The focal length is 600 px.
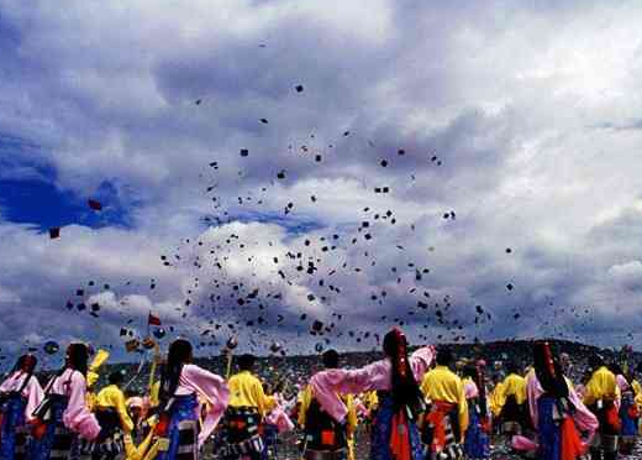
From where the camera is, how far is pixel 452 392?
1149cm

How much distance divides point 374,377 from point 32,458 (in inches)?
235

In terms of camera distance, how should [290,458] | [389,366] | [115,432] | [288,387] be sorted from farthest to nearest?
[288,387] → [290,458] → [115,432] → [389,366]

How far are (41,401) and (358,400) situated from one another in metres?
16.2

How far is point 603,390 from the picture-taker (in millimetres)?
12831

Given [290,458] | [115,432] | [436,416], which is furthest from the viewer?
[290,458]

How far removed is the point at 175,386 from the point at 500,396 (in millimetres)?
9234

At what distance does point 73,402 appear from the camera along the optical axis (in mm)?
10065

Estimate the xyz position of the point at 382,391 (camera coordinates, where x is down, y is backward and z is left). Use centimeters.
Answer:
(241, -884, -92)

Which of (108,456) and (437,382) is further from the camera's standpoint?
(108,456)

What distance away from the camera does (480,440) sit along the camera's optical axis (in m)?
15.8

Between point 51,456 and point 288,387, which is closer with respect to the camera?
point 51,456

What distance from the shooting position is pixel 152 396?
1236 cm

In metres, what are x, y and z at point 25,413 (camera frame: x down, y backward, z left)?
(3.42, -11.42, 5.45)

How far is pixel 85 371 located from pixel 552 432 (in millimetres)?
7924

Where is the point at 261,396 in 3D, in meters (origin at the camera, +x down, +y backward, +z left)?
(3.64, -13.11, 1.28)

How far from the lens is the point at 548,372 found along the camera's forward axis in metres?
9.54

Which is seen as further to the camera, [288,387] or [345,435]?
[288,387]

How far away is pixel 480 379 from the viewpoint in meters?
16.0

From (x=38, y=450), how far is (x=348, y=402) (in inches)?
309

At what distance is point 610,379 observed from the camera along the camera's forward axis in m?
12.8

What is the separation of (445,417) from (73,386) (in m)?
6.74

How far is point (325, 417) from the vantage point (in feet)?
40.8
